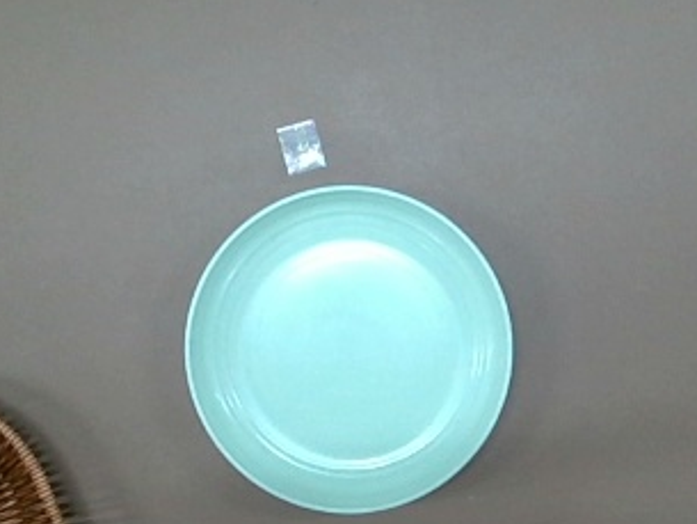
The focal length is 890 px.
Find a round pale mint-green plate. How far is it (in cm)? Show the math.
Pixel: (348, 348)
Endpoints: (233, 233), (465, 466)
Size in the image = √((465 − 233)² + (466 − 233)²) = 329 px
True size ≈ 19.8 cm
Distance = focal length × true size ÷ size in the image = 890 × 19.8 ÷ 329 = 53.6 cm
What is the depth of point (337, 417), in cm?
55.0
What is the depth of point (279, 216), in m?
0.53
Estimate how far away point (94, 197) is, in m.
0.55
